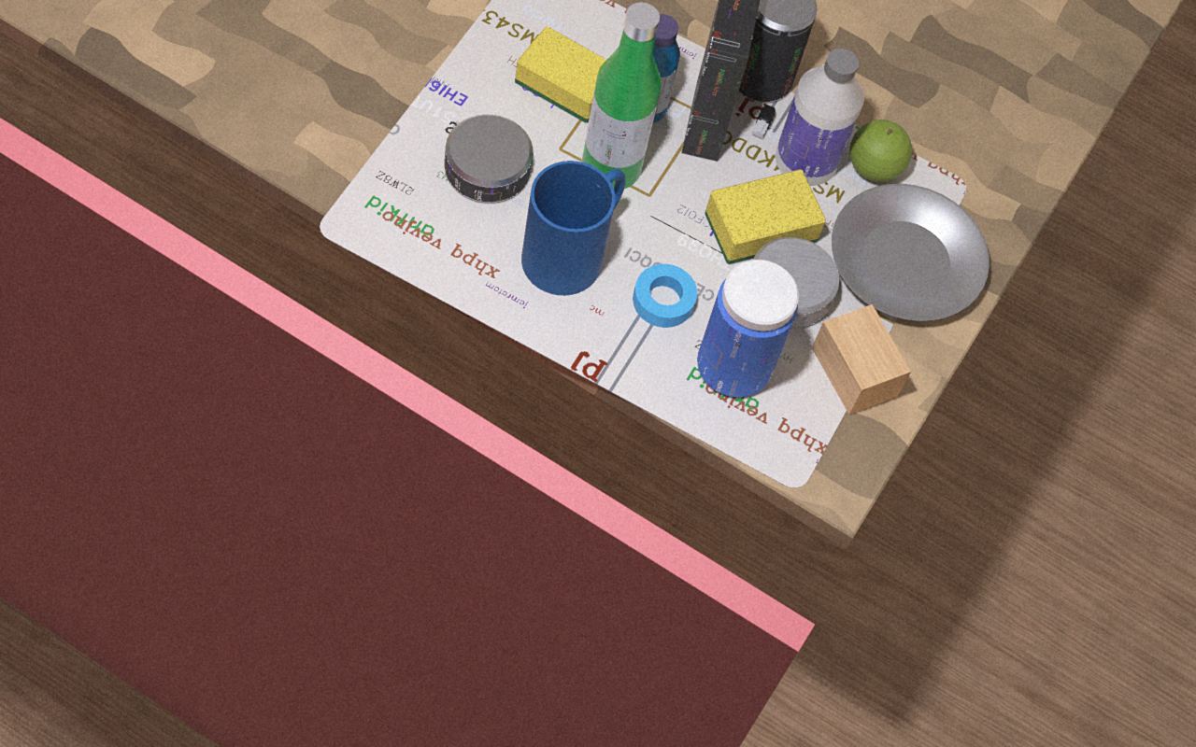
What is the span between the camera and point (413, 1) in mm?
1887

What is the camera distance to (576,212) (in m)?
1.745

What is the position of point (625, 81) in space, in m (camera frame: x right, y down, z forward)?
(0.025, -0.265, 1.665)

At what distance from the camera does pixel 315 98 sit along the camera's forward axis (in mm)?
1816

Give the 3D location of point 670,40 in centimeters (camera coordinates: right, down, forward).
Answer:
(6.9, -31.6, 174.5)

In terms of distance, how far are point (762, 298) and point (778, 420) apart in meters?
0.152

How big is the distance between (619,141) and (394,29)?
0.296 meters

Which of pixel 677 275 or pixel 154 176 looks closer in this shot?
pixel 677 275

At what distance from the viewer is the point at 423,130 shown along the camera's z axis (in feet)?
5.943

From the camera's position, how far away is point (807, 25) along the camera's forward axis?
177.7 cm

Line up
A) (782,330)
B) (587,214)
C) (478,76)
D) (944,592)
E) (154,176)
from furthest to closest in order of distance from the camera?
(154,176) → (944,592) → (478,76) → (587,214) → (782,330)

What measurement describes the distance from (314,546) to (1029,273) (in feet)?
4.783

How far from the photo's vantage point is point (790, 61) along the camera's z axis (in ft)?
5.962

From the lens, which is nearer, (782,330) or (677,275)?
(782,330)

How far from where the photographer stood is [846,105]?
173.1cm

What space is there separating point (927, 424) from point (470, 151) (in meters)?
0.918

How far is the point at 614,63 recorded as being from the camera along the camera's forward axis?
1664mm
